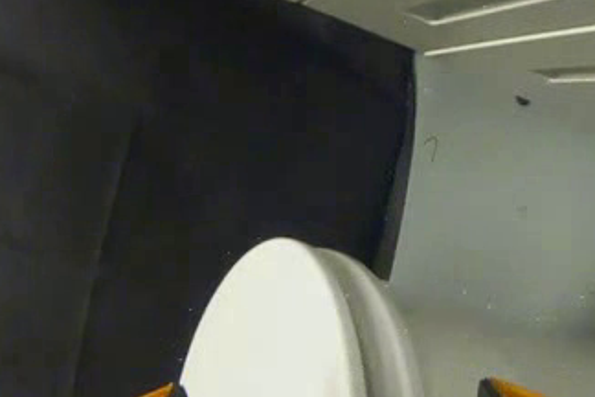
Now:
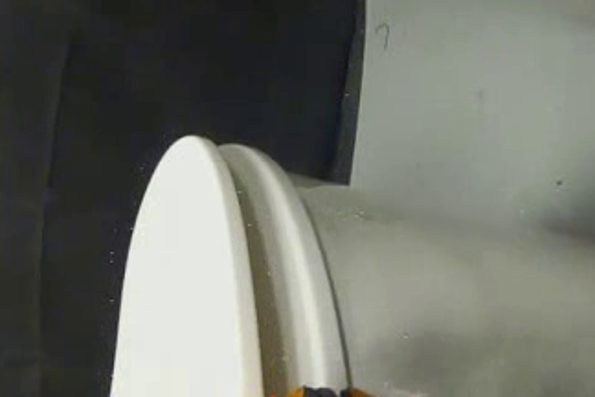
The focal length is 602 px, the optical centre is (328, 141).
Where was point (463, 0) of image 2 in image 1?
[510, 120]
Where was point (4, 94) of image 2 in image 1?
[65, 169]
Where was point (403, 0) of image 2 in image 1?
[452, 117]
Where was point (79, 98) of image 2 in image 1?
[138, 181]
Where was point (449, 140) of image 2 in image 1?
[489, 249]
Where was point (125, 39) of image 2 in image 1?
[187, 129]
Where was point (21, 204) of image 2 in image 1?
[68, 275]
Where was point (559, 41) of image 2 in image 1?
out of view
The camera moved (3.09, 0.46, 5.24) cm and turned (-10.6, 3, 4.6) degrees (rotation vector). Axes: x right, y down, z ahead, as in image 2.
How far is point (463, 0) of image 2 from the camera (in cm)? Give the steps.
In image 1: (510, 120)
Lens distortion: too large to triangulate
Estimated depth ≈ 90.1 cm
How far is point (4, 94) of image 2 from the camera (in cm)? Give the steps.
In image 1: (65, 169)
Lens distortion: too large to triangulate
Estimated depth ≈ 93.1 cm
